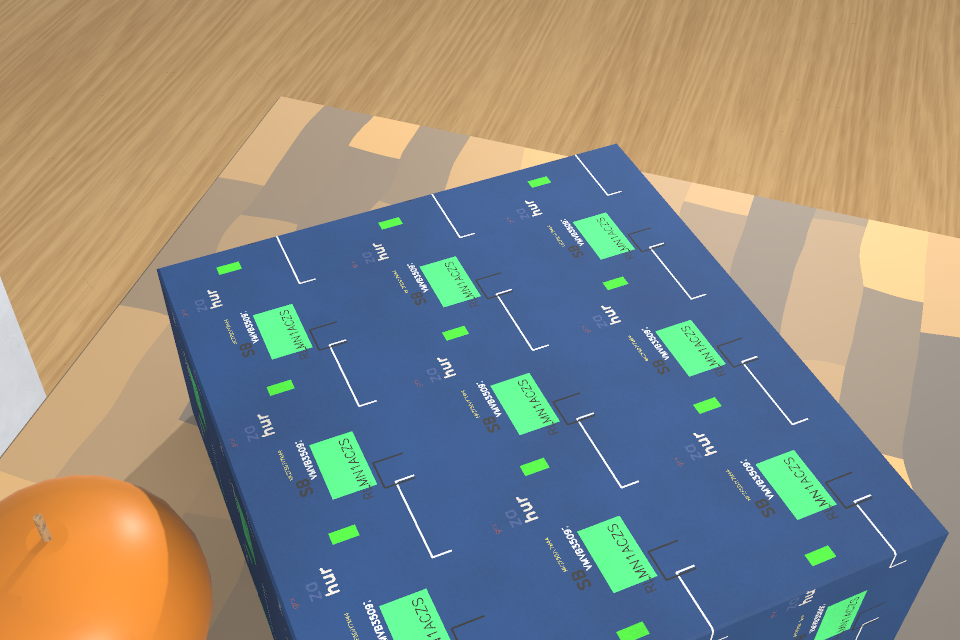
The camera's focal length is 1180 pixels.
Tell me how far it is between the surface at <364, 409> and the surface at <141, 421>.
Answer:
135 mm
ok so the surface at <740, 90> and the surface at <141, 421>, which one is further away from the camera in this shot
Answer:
the surface at <740, 90>
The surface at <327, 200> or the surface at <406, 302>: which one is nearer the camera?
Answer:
the surface at <406, 302>
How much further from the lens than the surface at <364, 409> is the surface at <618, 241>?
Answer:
55 mm
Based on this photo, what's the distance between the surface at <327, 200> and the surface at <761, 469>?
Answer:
272 mm
